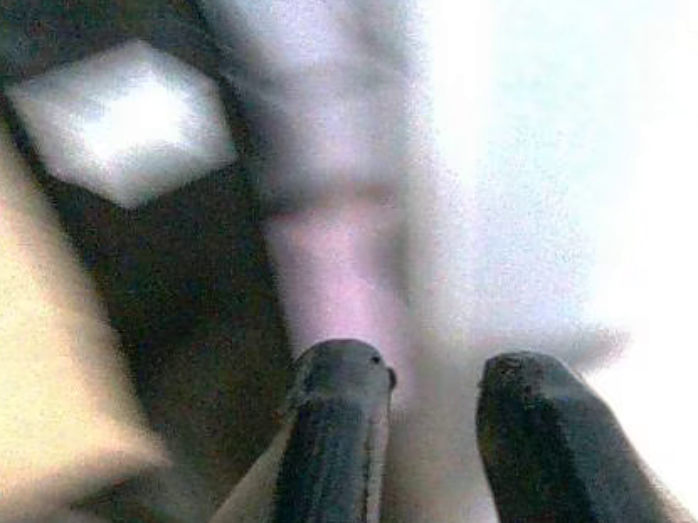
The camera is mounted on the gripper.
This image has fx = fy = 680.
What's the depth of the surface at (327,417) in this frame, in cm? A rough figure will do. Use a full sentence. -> From the look of it, the surface at (327,417) is 7 cm from the camera.
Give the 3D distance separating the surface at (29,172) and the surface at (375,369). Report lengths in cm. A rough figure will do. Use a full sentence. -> The real-world distance between the surface at (29,172) and the surface at (375,369) is approximately 27 cm.
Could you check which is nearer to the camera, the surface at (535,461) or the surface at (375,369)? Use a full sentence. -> Between the surface at (535,461) and the surface at (375,369), the one closer to the camera is the surface at (535,461).
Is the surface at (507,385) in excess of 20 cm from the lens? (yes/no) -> no
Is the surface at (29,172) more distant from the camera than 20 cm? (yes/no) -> yes
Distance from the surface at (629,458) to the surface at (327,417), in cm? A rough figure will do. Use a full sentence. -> distance from the surface at (327,417) to the surface at (629,458) is roughly 3 cm
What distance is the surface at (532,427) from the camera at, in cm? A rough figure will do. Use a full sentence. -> The surface at (532,427) has a depth from the camera of 7 cm.
